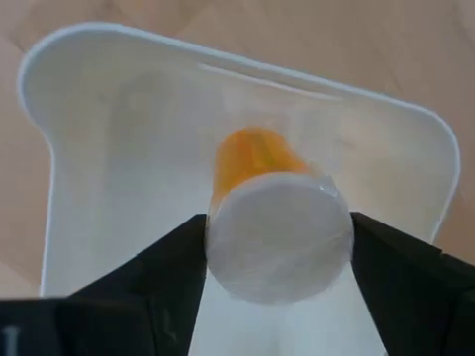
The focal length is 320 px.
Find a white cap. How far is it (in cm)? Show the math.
Location: (280, 232)
Edge pixels: (207, 238), (352, 238)
Span in pixels = 352 - 207 = 145 px
Actual span ≈ 4.3 cm
Depth = focal length * actual span / span in pixels = 320 * 4.3 / 145 = 9.5 cm
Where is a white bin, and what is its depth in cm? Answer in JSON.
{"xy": [131, 92], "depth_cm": 16.1}
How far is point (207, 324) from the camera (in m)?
0.207
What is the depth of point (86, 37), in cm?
14.8
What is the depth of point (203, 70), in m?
0.164
